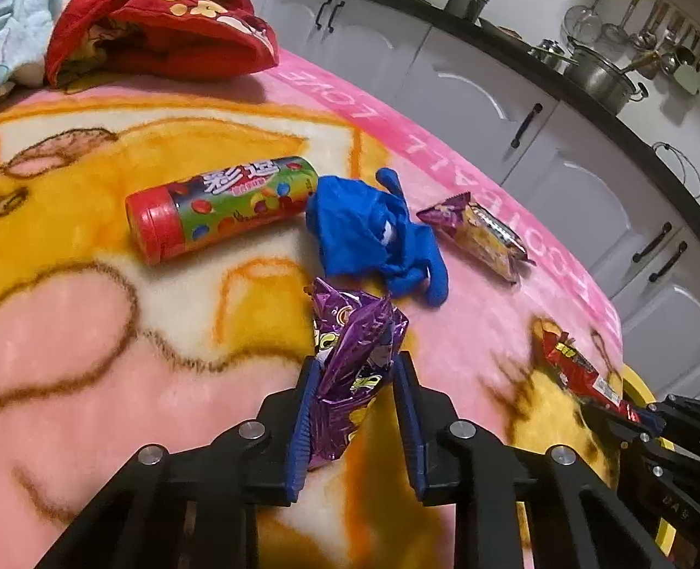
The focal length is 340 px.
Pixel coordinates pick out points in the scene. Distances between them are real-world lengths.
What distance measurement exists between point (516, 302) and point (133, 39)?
399 millimetres

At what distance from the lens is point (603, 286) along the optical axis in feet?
2.065

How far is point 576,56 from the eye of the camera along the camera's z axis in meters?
0.658

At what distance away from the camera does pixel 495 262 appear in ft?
0.659

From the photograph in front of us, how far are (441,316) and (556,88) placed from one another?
709mm

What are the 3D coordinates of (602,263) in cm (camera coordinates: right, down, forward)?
(58.1, -4.9, 61.5)

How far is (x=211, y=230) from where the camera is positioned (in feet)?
0.414

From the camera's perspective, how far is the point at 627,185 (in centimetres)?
51.4

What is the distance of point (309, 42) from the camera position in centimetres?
97.8

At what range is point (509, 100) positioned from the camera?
64.0 centimetres

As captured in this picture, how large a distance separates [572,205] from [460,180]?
52.5 centimetres

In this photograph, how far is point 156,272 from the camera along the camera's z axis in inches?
4.84

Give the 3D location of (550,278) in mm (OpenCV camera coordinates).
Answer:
(169, -5, 248)

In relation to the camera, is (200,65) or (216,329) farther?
(200,65)

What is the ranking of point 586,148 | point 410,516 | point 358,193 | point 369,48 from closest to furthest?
point 410,516 < point 358,193 < point 586,148 < point 369,48

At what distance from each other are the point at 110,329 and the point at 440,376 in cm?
13.8

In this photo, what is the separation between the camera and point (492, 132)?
0.705 m

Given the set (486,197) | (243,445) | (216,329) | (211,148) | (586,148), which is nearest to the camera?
(243,445)

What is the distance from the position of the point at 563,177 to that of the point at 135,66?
0.796 metres

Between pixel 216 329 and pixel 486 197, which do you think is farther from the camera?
pixel 486 197

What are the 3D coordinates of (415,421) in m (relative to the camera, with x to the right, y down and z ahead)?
(0.017, 0.036, 0.082)

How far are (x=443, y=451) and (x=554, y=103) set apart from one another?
2.597 ft

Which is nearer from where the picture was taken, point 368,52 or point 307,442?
point 307,442
